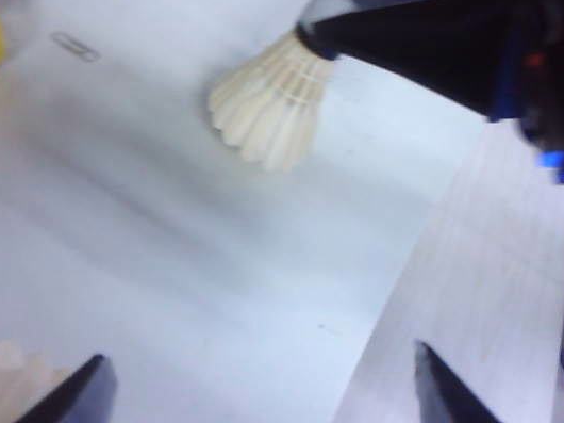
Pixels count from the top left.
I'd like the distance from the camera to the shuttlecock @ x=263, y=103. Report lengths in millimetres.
252 millimetres.
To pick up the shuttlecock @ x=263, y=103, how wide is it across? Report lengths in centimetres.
5.6 centimetres.
